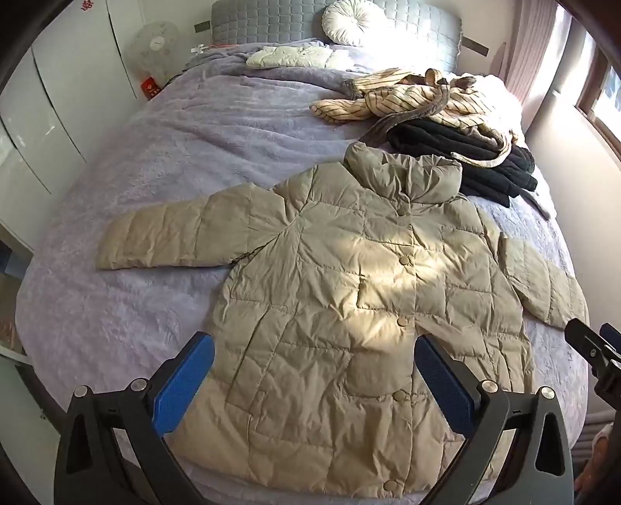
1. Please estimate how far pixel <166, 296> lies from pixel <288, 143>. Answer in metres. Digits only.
0.447
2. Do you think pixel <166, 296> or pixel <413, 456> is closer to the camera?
pixel <413, 456>
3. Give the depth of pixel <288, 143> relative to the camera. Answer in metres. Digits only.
0.544
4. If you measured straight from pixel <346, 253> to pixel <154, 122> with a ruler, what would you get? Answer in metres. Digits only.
0.954
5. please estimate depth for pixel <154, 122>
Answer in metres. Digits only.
0.684
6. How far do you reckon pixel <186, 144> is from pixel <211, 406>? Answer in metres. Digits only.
0.684
